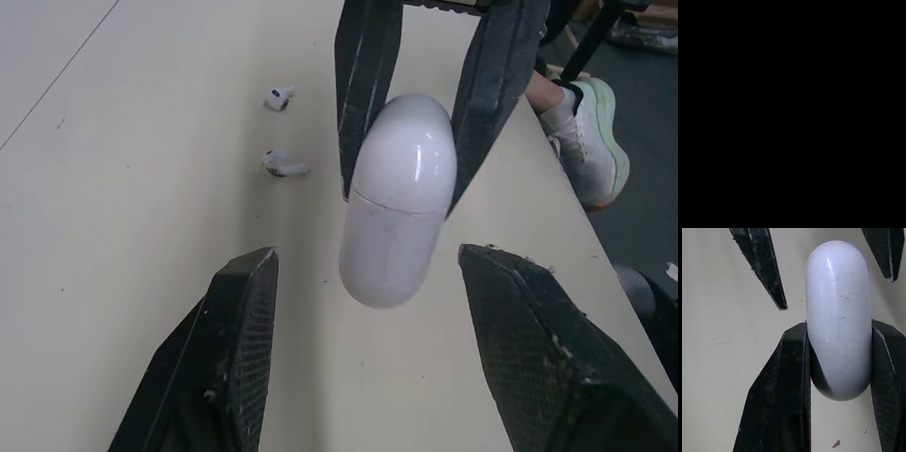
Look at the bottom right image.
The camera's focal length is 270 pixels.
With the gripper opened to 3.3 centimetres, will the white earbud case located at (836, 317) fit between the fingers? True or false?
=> True.
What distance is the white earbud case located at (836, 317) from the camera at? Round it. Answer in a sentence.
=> I'd estimate 8 centimetres.
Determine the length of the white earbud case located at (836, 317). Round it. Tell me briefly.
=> Roughly 5 centimetres at its longest.
